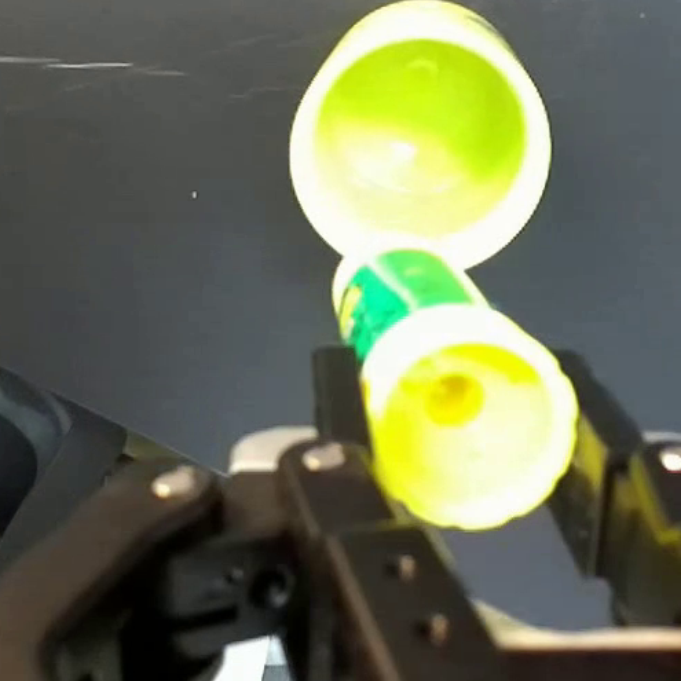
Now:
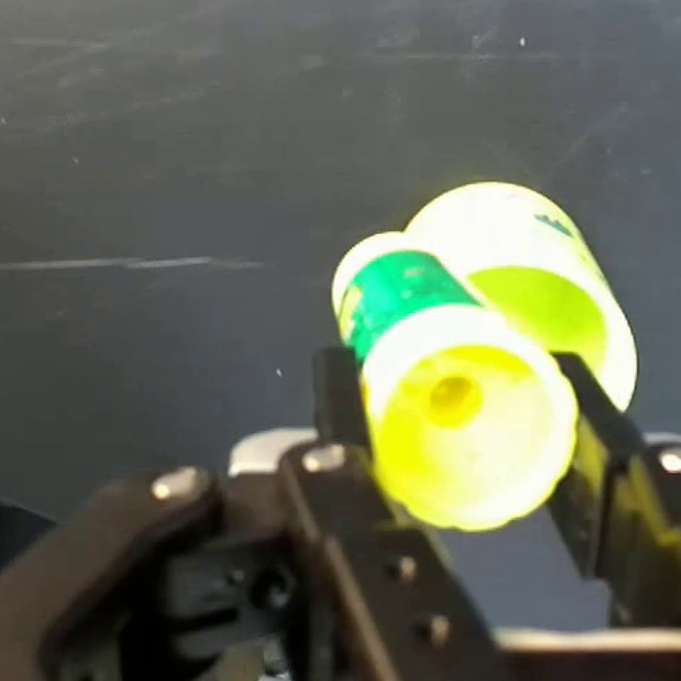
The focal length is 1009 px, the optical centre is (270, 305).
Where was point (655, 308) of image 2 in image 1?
[589, 149]
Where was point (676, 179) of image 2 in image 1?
[619, 10]
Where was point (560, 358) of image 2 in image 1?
moved
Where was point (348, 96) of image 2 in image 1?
out of view
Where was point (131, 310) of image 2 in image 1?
[45, 116]
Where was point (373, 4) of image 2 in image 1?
out of view
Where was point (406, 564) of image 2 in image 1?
on the gripper
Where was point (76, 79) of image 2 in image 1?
out of view
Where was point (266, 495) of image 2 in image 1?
on the gripper
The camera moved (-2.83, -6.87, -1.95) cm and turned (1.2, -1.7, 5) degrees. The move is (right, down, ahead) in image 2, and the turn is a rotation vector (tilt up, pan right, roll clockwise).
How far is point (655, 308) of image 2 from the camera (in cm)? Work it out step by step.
Same point in image 1: (589, 149)
Lens distortion: small
Without the rotation = (589, 149) rotated by (-1.2, 1.7, -5) degrees = (607, 140)
Disparity in y = 140 − 308 = -168 px
Pixels from centre = 140 − 305 = -165 px
Depth = (focal length × move down − pixels from centre × move ahead) / disparity = (1009 × (-6.87) − (-165) × (-1.95)) / (-168) = (-6931.83 − 321.75) / (-168) = -7253.58 / (-168) = 43.2 cm
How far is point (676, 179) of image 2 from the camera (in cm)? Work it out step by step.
Same point in image 1: (619, 10)
Lens distortion: small
Without the rotation = (619, 10) rotated by (-1.2, 1.7, -5) degrees = (624, -1)
Disparity in y = -1 − 179 = -180 px
Pixels from centre = -1 − 305 = -306 px
Depth = (focal length × move down − pixels from centre × move ahead) / disparity = (1009 × (-6.87) − (-306) × (-1.95)) / (-180) = (-6931.83 − 596.7) / (-180) = -7528.53 / (-180) = 41.8 cm
